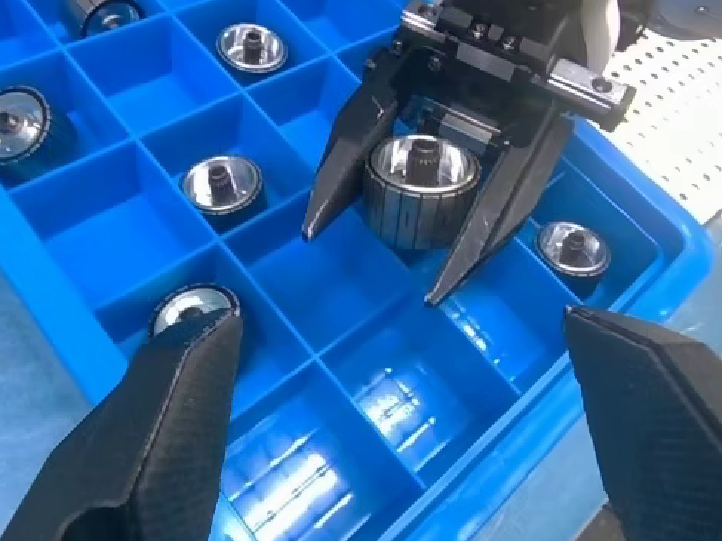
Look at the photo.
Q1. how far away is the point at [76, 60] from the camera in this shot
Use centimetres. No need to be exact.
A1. Depth: 24 centimetres.

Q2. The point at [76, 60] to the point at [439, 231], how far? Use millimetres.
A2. 176 millimetres

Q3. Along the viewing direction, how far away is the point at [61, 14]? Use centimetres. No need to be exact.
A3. Roughly 27 centimetres from the viewpoint.

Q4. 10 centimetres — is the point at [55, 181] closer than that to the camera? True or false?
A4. false

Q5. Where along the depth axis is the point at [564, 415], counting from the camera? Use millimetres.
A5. Roughly 186 millimetres from the viewpoint.

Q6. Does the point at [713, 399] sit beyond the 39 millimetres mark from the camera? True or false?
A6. true

